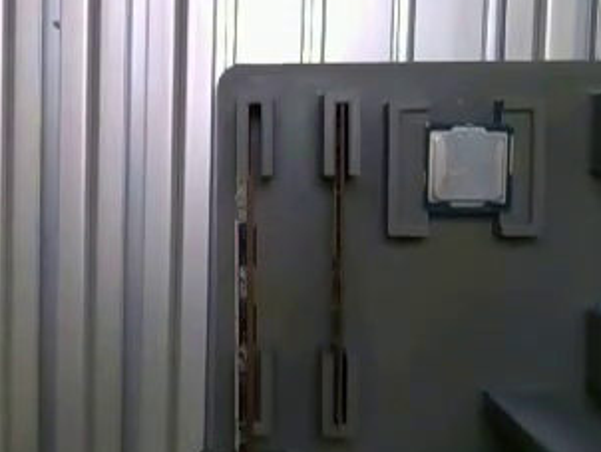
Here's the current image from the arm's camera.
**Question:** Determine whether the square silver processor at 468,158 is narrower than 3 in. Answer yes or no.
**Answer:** yes

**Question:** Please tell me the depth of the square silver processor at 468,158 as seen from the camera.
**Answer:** 0.326 m

